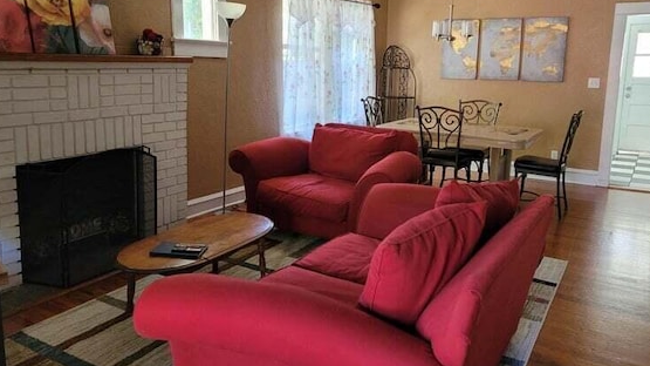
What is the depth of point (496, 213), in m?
1.926
